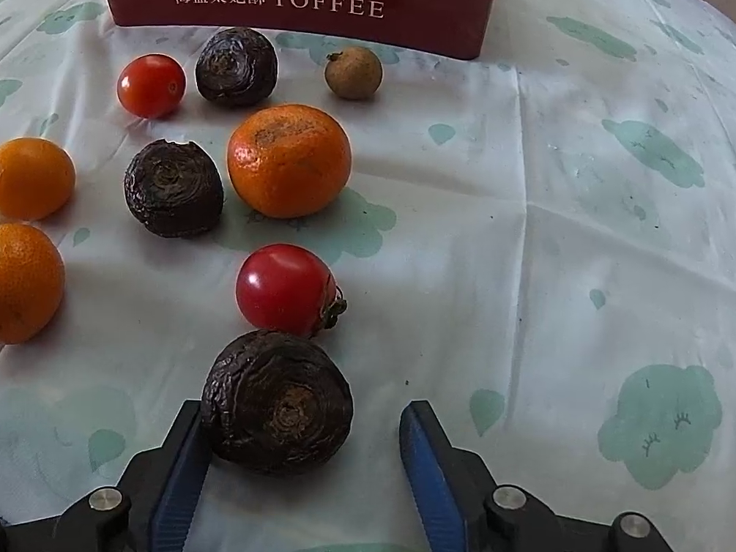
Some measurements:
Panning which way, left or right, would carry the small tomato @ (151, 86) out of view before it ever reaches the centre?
right
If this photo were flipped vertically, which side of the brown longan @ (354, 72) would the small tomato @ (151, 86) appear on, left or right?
left
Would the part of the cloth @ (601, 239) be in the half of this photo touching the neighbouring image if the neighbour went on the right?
yes
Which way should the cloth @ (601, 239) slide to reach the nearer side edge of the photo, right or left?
right
